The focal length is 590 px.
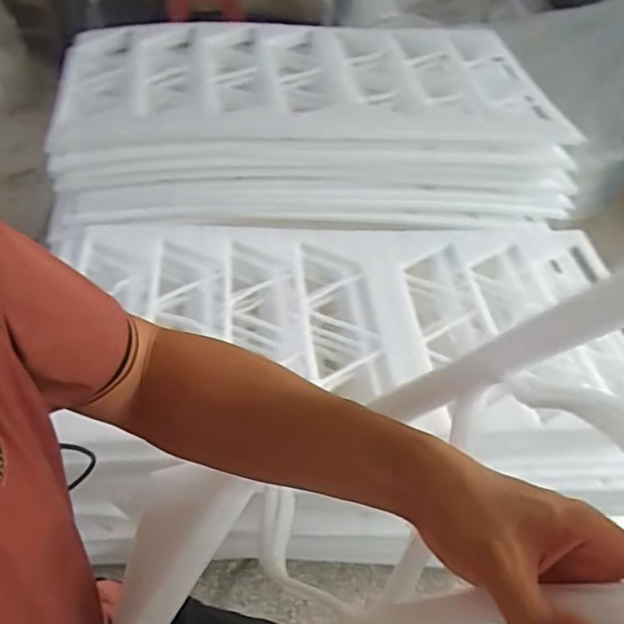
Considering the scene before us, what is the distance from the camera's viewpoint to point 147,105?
1196 millimetres

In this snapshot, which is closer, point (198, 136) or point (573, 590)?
point (573, 590)

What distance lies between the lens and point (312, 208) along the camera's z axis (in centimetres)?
127.3

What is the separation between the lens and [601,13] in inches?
70.40

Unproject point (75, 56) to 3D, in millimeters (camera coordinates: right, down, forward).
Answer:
(-545, -588, 1332)

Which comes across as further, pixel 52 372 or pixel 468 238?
pixel 468 238

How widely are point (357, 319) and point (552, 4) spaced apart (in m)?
2.056

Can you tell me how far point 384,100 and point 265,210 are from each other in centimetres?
36.4

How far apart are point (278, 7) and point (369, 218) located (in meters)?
1.586

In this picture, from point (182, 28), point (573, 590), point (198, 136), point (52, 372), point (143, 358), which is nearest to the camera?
point (573, 590)

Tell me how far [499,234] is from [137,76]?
0.878 metres

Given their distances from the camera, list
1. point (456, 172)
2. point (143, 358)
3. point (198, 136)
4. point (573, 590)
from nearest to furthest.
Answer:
point (573, 590) → point (143, 358) → point (198, 136) → point (456, 172)

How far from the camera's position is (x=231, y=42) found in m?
1.455

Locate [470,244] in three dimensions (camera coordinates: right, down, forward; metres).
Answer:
(0.355, -0.152, 1.341)

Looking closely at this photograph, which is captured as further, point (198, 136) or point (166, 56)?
point (166, 56)

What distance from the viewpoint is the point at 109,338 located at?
366 mm

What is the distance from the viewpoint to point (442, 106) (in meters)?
1.320

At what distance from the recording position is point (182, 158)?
1179 millimetres

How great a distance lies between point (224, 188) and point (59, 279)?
0.911 metres

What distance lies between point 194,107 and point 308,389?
957 millimetres

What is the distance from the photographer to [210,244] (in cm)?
121.5

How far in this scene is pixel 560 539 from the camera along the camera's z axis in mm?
300

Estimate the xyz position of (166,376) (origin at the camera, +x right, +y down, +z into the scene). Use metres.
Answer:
(-0.100, 0.045, 0.404)
